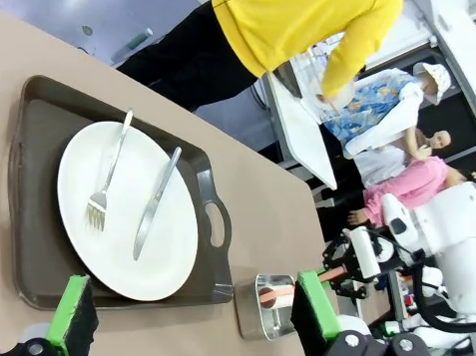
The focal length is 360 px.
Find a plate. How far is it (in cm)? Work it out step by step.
Pixel: (153, 277)
Opposite edges: (88, 125), (166, 296)
Apparent span = √((166 - 88)² + (296 - 125)²) = 188 px
Real span ≈ 25.2 cm
Depth = focal length × real span / apparent span = 360 × 25.2 / 188 = 48.3 cm
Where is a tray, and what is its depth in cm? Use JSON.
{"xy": [55, 110], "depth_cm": 45.6}
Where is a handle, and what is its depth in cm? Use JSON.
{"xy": [128, 115], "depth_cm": 51.4}
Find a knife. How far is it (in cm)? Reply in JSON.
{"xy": [151, 209], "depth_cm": 52.2}
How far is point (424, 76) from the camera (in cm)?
172.3
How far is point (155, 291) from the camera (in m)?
0.46
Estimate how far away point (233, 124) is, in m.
2.98
